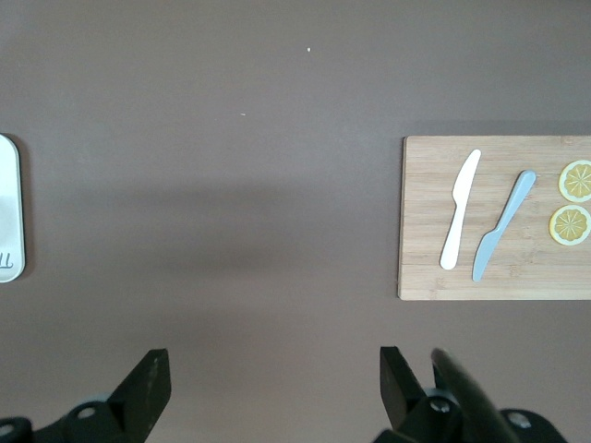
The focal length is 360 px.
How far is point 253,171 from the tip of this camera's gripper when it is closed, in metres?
0.382

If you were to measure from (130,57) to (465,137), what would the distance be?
481mm

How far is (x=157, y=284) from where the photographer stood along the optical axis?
541mm

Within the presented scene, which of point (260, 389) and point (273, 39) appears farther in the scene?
point (260, 389)

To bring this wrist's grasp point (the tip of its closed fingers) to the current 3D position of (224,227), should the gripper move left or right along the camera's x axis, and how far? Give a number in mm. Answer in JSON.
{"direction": "left", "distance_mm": 97}

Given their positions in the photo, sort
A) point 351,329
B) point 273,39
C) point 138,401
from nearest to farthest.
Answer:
1. point 138,401
2. point 273,39
3. point 351,329

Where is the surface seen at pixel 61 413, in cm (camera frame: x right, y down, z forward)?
(-38.2, 30.7, 57.2)

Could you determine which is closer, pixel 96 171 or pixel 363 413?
pixel 96 171

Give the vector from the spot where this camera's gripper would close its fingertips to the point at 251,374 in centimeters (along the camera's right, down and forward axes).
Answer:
(-6.2, 17.8, 39.6)

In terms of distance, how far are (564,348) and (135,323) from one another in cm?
66.7

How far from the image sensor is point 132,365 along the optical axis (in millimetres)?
559

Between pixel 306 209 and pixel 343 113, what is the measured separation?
0.146m

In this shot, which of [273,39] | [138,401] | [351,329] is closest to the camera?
[138,401]

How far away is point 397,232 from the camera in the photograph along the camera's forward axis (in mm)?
528

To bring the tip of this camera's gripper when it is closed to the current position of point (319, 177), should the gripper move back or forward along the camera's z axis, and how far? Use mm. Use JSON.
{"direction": "forward", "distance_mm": 354}

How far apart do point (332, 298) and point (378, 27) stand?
1.286 feet

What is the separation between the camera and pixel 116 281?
1.775 ft

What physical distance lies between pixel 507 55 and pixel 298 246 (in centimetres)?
39.7

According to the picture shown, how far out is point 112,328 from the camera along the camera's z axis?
551mm

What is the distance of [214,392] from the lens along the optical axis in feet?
1.852

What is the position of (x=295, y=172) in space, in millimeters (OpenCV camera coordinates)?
(-3, -73, 517)

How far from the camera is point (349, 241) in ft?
1.739

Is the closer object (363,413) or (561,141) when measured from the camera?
(561,141)

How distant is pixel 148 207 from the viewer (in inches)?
20.68

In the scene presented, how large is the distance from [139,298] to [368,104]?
0.445 m

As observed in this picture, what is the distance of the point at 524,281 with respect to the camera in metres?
0.527

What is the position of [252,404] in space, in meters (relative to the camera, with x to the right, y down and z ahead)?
(-0.072, 0.290, 0.567)
